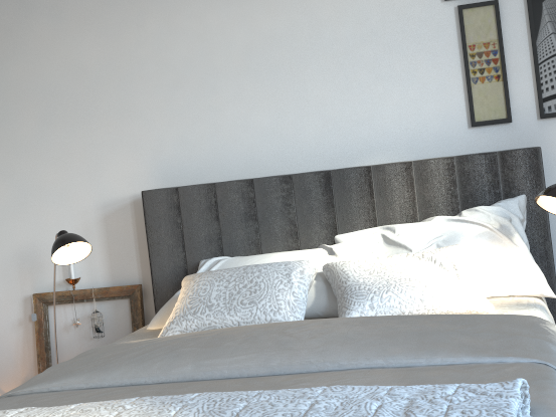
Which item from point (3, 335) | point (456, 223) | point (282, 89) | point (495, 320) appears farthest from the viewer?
point (3, 335)

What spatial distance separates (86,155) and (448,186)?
1.66 metres

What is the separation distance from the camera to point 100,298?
410cm

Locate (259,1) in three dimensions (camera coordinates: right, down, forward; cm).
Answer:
(-8, -90, 382)

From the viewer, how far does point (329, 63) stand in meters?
3.76

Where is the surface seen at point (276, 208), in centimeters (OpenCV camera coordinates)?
(0, 0, 370)

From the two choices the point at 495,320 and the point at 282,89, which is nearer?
the point at 495,320

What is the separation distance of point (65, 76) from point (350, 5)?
1346mm

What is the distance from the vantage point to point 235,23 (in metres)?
3.86

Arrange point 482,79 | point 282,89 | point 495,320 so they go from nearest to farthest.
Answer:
point 495,320, point 482,79, point 282,89

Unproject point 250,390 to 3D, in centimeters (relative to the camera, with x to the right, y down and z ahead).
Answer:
(-6, 44, 221)

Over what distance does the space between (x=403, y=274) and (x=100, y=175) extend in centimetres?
168

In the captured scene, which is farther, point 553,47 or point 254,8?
point 254,8

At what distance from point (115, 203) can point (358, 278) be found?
1.48 metres

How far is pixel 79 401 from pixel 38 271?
1.94 meters

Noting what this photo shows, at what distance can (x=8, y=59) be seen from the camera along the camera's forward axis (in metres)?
4.16

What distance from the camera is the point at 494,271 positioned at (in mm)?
3167

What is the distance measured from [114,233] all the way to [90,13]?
100cm

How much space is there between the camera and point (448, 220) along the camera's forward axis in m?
3.38

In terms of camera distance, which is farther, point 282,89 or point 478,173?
point 282,89

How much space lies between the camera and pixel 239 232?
376 centimetres

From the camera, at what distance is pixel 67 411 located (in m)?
2.05

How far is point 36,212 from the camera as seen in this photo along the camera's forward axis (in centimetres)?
418
